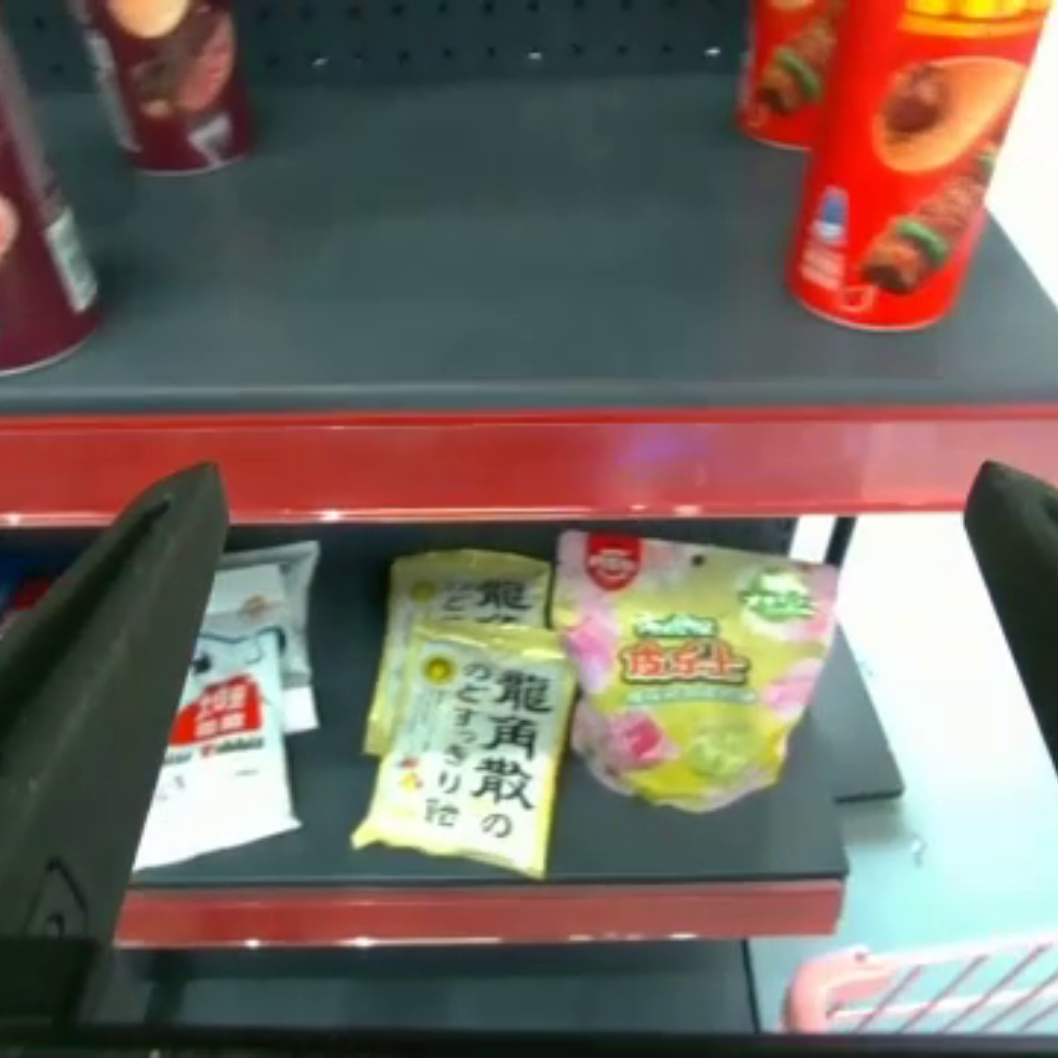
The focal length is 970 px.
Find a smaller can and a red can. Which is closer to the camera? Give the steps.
Smaller can: at (771, 54), depth: about 45.5 cm
Red can: at (936, 54), depth: about 29.6 cm
Comparison: 29.6 < 45.5
Closer to the camera: red can
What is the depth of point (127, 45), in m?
0.425
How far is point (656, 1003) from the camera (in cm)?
94.4
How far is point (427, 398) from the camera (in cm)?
34.2
